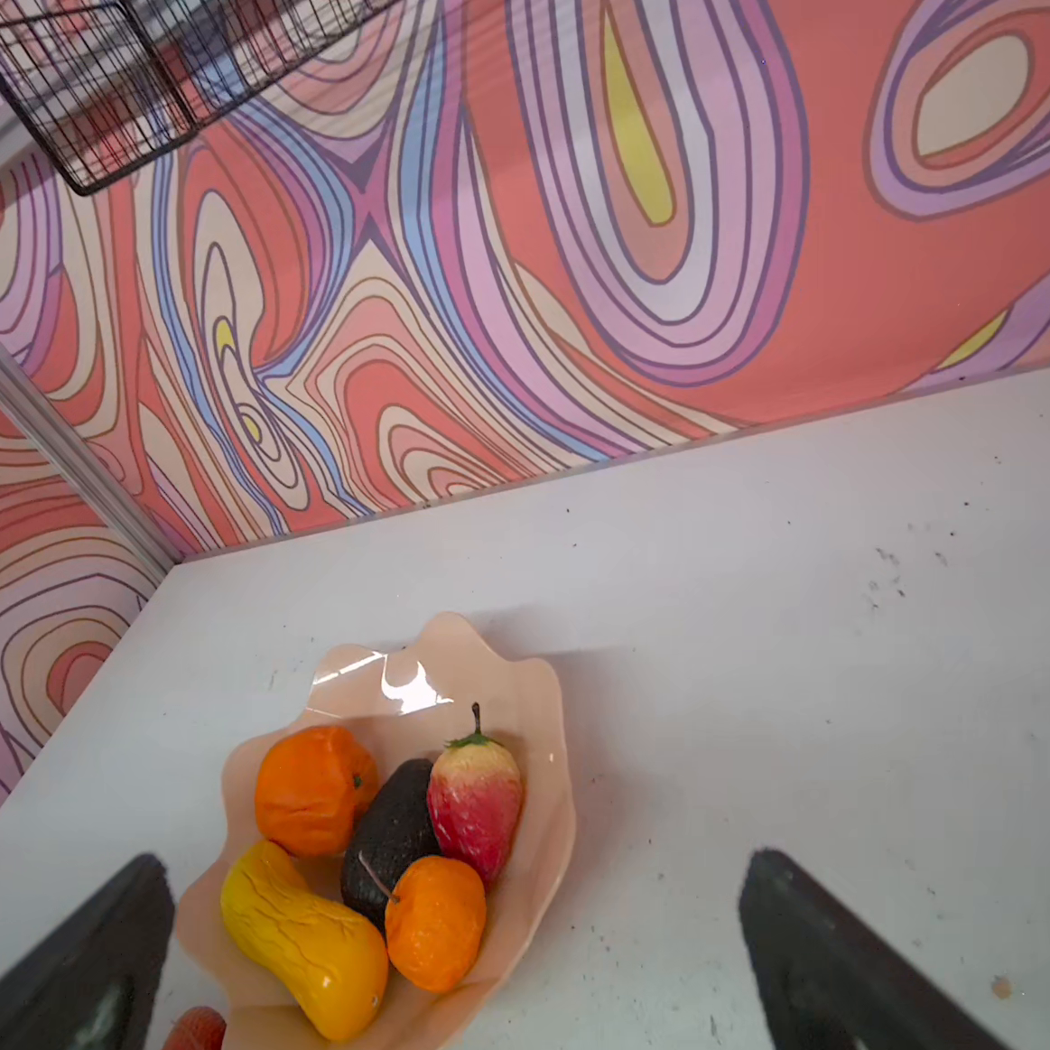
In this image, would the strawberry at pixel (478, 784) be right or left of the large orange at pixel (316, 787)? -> right
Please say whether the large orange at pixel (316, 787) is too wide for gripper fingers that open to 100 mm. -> no
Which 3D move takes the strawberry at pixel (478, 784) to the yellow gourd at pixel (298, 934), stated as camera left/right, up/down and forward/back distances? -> left: 90 mm, down: 55 mm, back: 38 mm
